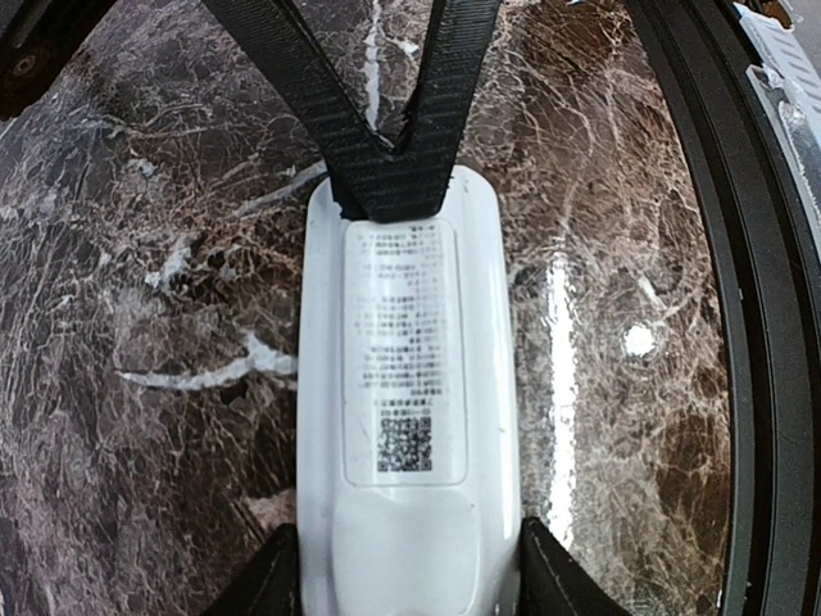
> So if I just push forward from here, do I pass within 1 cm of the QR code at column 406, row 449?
No
